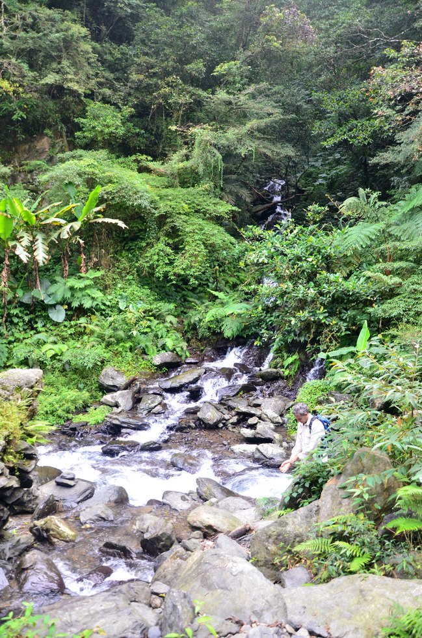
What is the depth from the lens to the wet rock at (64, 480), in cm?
673.4
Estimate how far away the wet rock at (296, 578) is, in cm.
368.6
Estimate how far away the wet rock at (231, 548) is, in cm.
433.2
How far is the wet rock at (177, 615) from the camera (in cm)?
314.6
